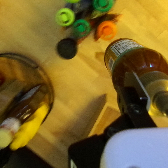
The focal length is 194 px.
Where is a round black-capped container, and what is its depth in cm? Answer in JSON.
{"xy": [66, 48], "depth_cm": 40.2}
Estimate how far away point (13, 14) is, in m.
0.502
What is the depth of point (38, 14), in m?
0.493
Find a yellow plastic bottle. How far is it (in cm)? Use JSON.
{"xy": [29, 127], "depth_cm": 45.6}
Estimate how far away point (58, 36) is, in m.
0.506
